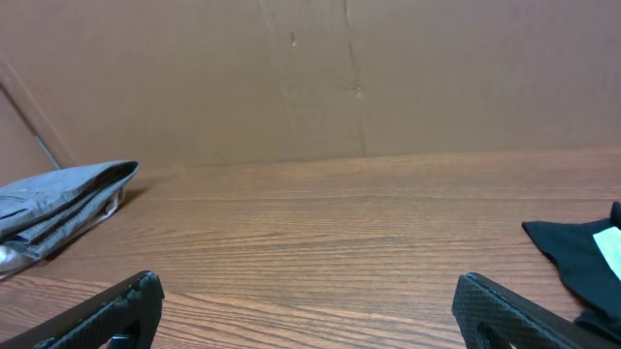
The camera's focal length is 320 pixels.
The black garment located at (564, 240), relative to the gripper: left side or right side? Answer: right
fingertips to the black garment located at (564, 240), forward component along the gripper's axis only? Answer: approx. 0.201 metres
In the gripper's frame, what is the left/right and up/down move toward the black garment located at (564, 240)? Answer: right: 0.270 metres, then down: 0.131 metres
